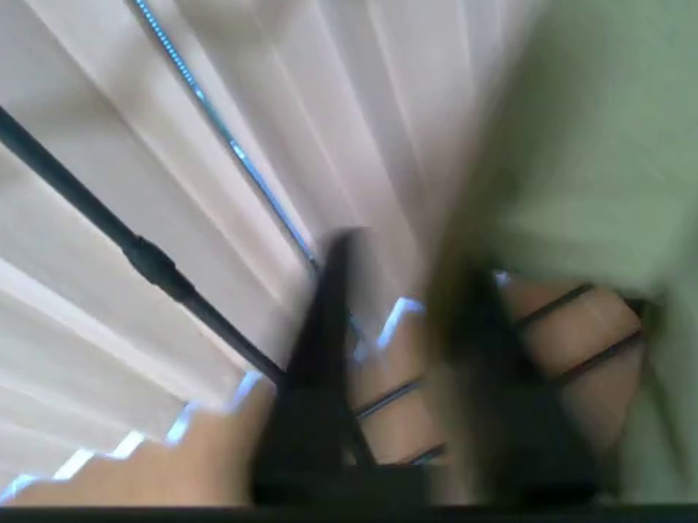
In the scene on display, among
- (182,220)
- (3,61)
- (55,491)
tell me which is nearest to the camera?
(3,61)

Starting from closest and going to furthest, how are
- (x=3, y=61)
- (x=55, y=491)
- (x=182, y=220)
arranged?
(x=3, y=61) < (x=182, y=220) < (x=55, y=491)

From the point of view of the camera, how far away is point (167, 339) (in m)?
0.868

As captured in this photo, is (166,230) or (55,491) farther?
(55,491)

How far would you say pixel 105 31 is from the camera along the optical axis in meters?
0.469

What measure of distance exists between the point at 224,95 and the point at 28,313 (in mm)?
447

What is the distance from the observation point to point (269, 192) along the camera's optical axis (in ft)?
2.260

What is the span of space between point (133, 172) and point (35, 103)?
0.126 m

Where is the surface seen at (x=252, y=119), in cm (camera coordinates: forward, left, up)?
(60.4, 12.1, 18.0)

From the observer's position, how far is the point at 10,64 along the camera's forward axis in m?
0.478

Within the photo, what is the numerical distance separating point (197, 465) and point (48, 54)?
0.982m

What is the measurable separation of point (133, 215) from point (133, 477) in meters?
0.842

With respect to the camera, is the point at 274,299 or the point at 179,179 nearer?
the point at 179,179

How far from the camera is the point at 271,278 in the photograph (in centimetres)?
84.4

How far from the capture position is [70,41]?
469mm

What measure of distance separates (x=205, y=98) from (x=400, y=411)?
78.4cm

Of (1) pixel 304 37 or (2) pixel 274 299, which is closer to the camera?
(1) pixel 304 37

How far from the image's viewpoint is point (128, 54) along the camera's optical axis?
1.610 feet

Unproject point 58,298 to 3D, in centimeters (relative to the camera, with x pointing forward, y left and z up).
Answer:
(71.0, 42.9, -5.5)

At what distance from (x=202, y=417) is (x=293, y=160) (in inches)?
32.45

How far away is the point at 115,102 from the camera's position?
1.729ft

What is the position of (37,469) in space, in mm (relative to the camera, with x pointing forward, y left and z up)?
(1131, 736, -494)

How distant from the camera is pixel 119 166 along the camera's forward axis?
23.51 inches
